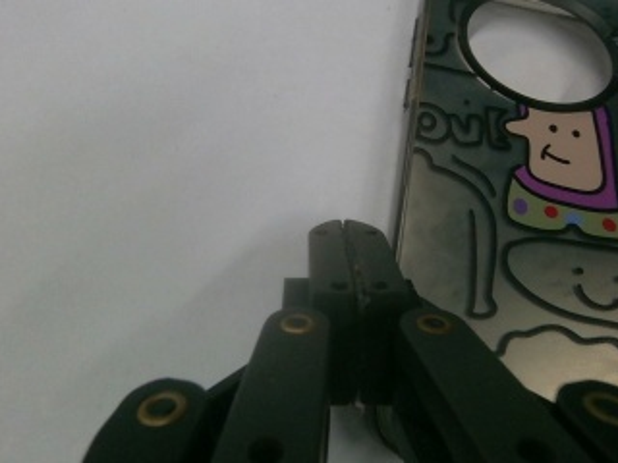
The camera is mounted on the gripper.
**Question:** Now find how far pixel x=234, y=317 is from pixel x=589, y=280. Give it in mm. Roughly is fine. Tell me briefly.
**Answer:** Just about 91 mm.

**Question:** What margin of depth does pixel x=124, y=116 have over the case @ x=570, y=261? Give it in mm. Roughly is fine. Tell me briefly.
**Answer:** The gap is 22 mm.

**Question:** distance from the case @ x=570, y=261 to pixel x=211, y=112? Give it in mm. Roughly is fine. Tell me briefly.
**Answer:** About 112 mm apart.

